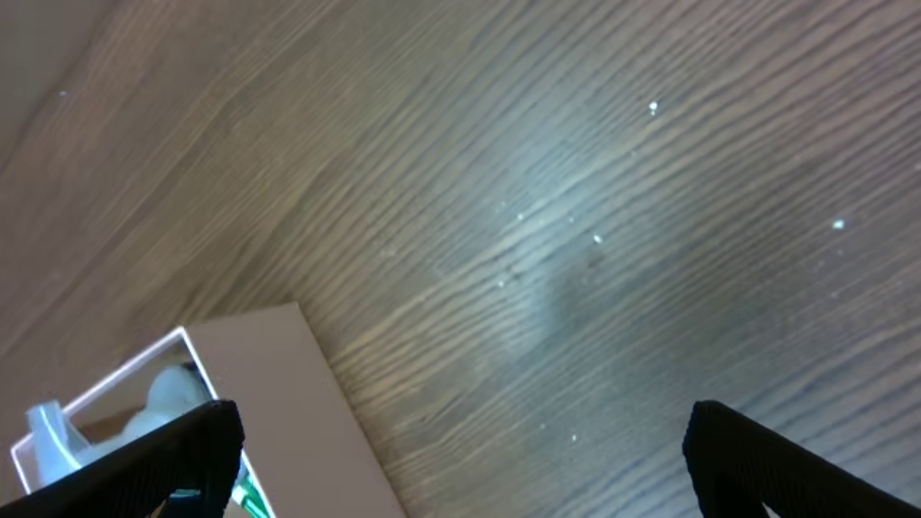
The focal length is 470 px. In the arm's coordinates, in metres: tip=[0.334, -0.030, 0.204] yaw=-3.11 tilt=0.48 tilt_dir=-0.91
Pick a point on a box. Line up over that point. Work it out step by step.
Box: pixel (253, 353)
Going straight down, the gripper lands at: (557, 297)
Gap right in the image: about -0.186 m
Gap up in the image: about -0.037 m
Image right, in the arm's axes = (cos(yaw), sin(yaw)) = (cos(-3.11), sin(-3.11)) = (-1.000, -0.032)
Image up, in the arm's axes = (-sin(yaw), cos(yaw)) = (0.032, -1.000)
Move = gap right * image right + gap up * image up = -0.186 * (-1.000, -0.032) + (-0.037) * (0.032, -1.000) = (0.185, 0.043) m
Goal = tip + move = (0.334, -0.030) + (0.185, 0.043) = (0.519, 0.013) m
Distance to move = sqrt(0.185^2 + 0.043^2) = 0.190 m
Already lined up (within 0.02 m)? 0.190 >= 0.02, so no
